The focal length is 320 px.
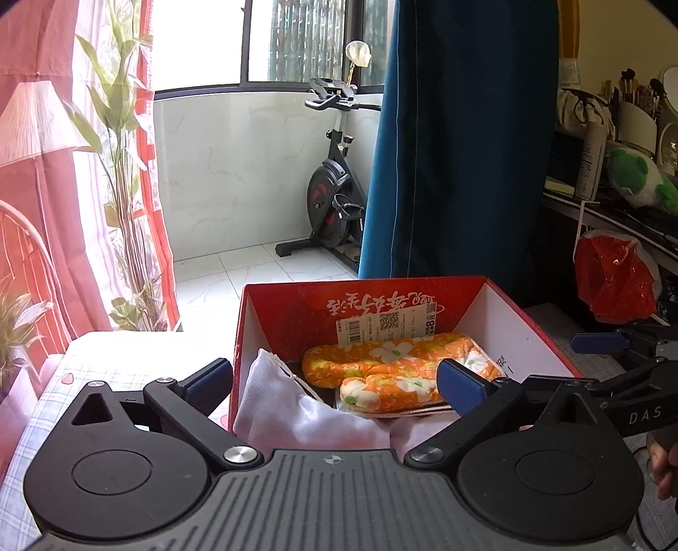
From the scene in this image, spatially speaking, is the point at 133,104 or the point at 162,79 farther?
the point at 162,79

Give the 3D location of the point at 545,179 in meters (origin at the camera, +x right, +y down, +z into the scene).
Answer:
(0.348, -0.177, 0.416)

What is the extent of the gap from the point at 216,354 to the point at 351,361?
0.214 meters

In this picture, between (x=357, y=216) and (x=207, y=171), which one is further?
(x=207, y=171)

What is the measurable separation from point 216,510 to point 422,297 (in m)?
0.363

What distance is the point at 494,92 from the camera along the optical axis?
0.346m

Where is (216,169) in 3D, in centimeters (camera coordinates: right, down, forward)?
(-69.6, -69.7, 170.2)

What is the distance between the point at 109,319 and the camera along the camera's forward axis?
1.796ft

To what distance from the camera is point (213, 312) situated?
1.401m

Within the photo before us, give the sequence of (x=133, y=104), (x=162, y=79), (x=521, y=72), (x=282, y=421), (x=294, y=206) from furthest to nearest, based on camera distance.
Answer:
(x=294, y=206)
(x=162, y=79)
(x=133, y=104)
(x=521, y=72)
(x=282, y=421)

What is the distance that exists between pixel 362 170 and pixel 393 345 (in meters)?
1.476

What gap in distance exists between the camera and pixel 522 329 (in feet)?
1.021

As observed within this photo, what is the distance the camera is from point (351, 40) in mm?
1745

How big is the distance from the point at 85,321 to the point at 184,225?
1447 millimetres

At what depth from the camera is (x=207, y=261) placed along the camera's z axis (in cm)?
182.8

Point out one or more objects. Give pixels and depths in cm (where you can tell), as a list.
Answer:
- orange flowered quilted cloth (394, 369): 30.2 cm
- plant (119, 140): 53.3 cm
- exercise bike (335, 204): 148.4 cm
- dark blue curtain (458, 148): 40.5 cm
- cluttered shelf (615, 199)
- red cardboard box (530, 335): 29.9 cm

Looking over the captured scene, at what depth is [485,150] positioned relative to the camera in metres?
0.398

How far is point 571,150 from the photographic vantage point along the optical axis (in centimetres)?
45.1
